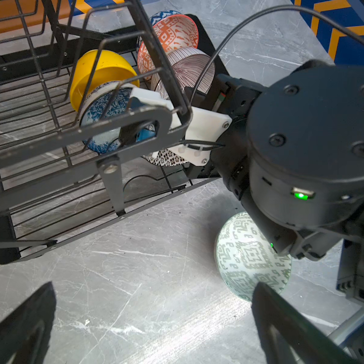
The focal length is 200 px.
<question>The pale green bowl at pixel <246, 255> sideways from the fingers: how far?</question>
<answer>Probably 15.7 cm right.</answer>
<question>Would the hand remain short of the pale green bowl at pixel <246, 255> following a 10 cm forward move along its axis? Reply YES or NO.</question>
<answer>YES.</answer>
